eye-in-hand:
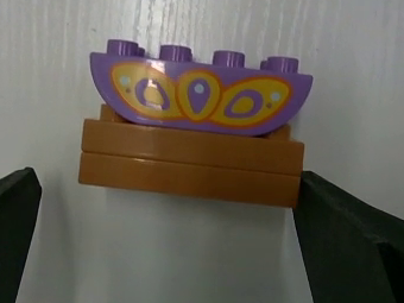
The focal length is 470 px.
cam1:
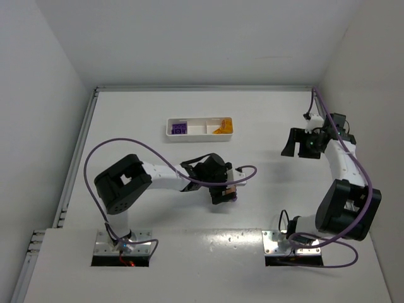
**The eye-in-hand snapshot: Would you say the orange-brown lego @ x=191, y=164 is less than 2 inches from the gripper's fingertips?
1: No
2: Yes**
2

